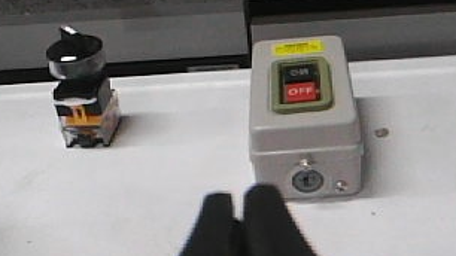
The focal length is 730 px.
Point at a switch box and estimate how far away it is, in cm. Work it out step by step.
Location: (304, 118)
Edge pixels: (249, 123), (356, 114)
Span in the image = sqrt((356 - 249)^2 + (123 - 114)^2) = 107 px
Real span: about 5.5 cm
Distance from the camera = focal length * real span / span in the image = 730 * 5.5 / 107 = 37.5 cm
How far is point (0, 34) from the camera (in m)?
0.541
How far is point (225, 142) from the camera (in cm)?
45.5
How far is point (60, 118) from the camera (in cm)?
45.6
